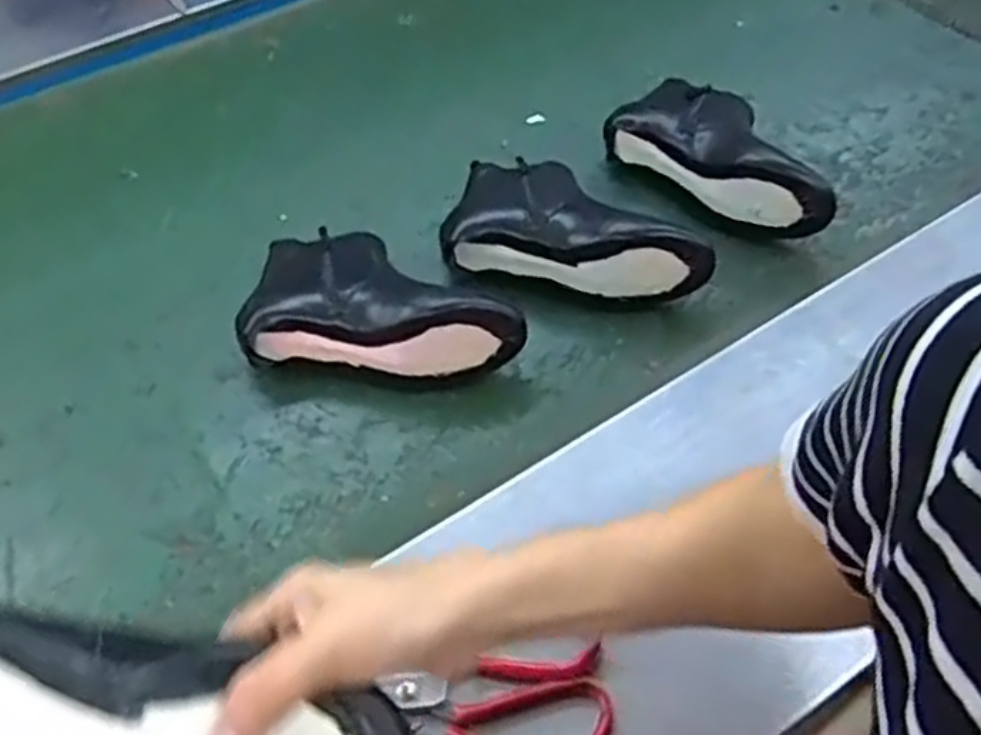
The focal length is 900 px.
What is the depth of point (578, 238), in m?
0.792
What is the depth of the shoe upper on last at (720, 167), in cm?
88.2
